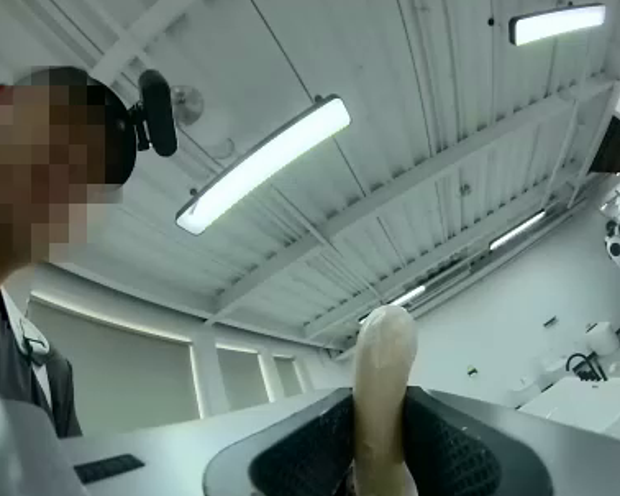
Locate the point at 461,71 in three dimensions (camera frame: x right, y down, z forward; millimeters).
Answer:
(1054, -1384, 1444)

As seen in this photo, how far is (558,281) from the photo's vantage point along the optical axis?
311.6 cm

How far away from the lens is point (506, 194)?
2836 millimetres

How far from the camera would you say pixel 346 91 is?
4.846ft

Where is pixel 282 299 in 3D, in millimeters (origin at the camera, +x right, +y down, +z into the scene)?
(-353, 646, 3155)

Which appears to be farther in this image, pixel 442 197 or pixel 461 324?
pixel 461 324

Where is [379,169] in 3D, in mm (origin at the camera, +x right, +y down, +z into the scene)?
(576, -682, 2041)

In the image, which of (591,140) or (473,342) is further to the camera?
(473,342)

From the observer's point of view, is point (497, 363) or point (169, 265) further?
point (497, 363)

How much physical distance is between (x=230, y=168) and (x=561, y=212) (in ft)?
18.592

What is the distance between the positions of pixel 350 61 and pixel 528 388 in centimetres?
453.7

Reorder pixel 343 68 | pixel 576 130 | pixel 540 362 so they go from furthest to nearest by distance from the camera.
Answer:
1. pixel 540 362
2. pixel 576 130
3. pixel 343 68

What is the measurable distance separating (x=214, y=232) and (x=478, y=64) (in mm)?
2486

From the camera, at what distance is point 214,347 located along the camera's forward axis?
8.523ft

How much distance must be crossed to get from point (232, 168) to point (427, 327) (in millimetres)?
4300

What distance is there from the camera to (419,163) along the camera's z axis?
2075 millimetres

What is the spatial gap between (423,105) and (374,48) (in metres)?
0.618

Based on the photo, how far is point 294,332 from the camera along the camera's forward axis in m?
3.683

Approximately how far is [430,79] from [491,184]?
1.849m

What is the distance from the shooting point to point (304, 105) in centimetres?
150.4

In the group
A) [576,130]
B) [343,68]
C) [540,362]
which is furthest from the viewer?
[540,362]

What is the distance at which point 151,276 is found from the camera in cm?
219.7

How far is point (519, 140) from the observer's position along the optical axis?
6.847ft
